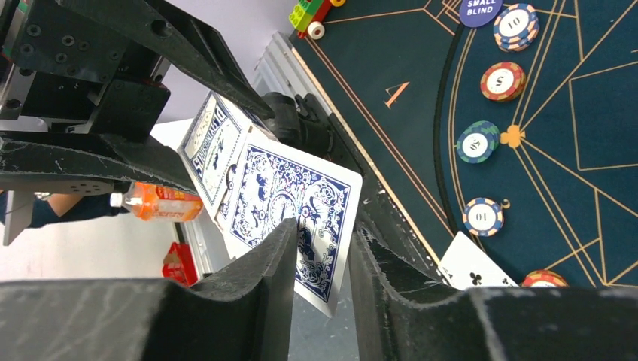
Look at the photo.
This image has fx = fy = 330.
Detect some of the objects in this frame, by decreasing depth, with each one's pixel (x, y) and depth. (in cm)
orange bottle: [146, 201], 74.5 cm
white playing card: [463, 265], 36.9 cm
poker chip: [477, 143], 35.3 cm
poker chip: [482, 216], 34.4 cm
poker chip: [502, 81], 34.1 cm
poker chip: [515, 28], 33.5 cm
white playing card: [214, 141], 20.8 cm
white playing card: [221, 219], 19.3 cm

